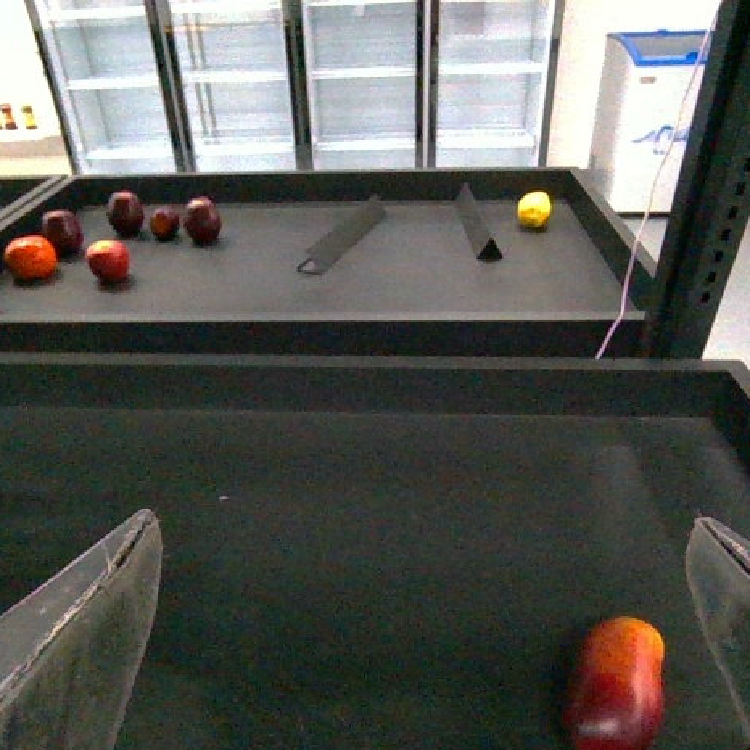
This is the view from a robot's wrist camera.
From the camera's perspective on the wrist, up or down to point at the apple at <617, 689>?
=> Down.
